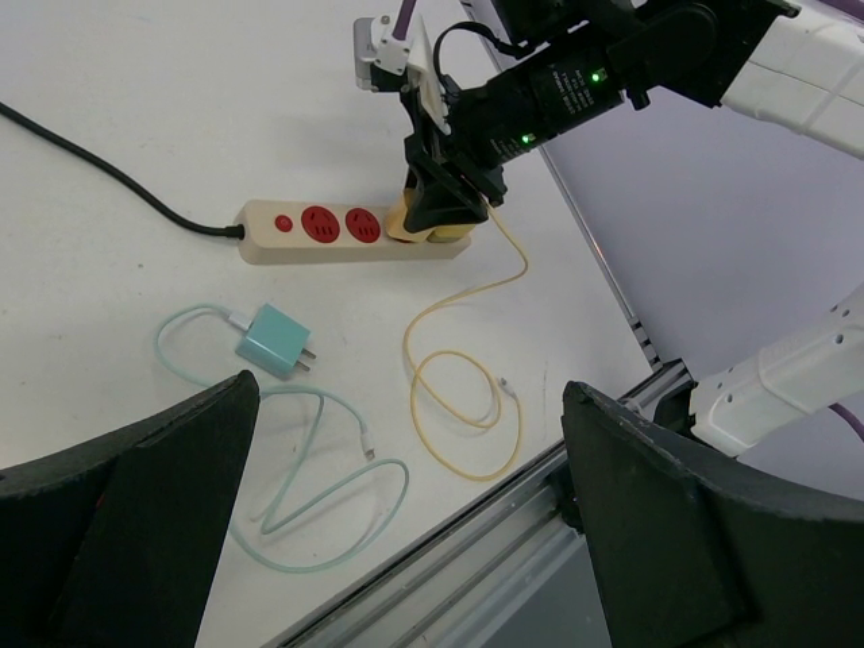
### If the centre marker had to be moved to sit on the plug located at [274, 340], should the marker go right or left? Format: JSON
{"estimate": "left"}

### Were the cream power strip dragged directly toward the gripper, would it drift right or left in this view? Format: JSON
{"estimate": "right"}

